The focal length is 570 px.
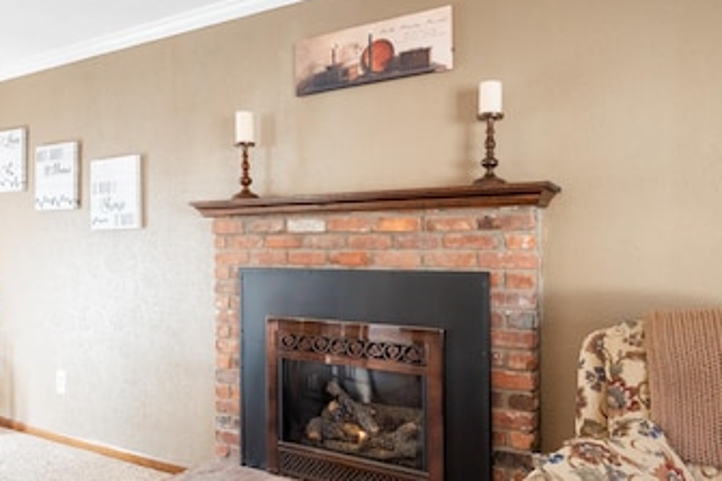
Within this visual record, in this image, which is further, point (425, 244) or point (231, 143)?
point (231, 143)

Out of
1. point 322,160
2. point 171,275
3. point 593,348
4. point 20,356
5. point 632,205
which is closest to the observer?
point 593,348

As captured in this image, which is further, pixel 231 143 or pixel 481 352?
pixel 231 143

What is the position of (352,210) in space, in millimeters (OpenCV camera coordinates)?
(-35, -114, 2290)

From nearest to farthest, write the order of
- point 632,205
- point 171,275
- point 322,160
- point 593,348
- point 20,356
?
point 593,348 → point 632,205 → point 322,160 → point 171,275 → point 20,356

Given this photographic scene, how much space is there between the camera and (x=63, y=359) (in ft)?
11.3

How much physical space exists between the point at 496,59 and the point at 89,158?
2.39 meters

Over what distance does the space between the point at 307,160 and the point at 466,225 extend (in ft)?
2.82

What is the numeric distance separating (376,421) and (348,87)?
1.41m

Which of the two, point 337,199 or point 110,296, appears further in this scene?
point 110,296

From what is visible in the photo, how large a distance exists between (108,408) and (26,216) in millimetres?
1368

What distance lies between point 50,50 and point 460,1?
2.52 meters

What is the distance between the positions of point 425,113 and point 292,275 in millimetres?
865

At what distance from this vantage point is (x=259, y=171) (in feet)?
8.91

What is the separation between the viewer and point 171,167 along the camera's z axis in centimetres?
301

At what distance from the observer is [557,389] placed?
2030 mm

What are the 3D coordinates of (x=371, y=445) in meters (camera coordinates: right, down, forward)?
(0.04, 0.83, 2.25)

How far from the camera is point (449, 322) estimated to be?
2.07 m

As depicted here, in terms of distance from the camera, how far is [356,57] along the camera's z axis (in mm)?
2458

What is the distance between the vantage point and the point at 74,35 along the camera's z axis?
10.6 ft

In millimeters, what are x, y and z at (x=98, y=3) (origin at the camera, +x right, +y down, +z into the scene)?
(-1256, -1123, 2798)

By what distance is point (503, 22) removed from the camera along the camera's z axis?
2.18 meters

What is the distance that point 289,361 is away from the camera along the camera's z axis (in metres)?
2.43
